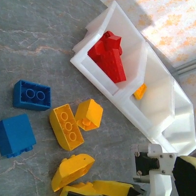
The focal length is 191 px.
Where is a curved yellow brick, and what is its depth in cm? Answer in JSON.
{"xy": [71, 170], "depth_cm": 24.3}
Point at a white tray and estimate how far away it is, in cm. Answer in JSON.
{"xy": [93, 74], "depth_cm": 34.0}
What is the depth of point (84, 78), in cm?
37.6
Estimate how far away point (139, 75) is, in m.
0.364
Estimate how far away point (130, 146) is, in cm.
40.4
